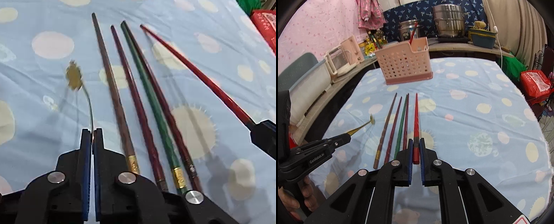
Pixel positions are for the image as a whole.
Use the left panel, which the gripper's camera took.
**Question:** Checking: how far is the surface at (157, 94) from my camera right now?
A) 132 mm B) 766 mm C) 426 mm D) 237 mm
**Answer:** D) 237 mm

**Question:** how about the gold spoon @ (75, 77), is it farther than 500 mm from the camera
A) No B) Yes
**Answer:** A) No

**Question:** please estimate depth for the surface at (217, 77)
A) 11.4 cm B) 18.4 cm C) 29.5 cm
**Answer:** C) 29.5 cm

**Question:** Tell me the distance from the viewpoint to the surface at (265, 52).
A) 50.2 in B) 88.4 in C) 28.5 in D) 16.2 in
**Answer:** D) 16.2 in

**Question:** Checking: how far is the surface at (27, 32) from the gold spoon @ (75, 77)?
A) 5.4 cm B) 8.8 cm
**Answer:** B) 8.8 cm

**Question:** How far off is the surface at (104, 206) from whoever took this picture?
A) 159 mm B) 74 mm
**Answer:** B) 74 mm

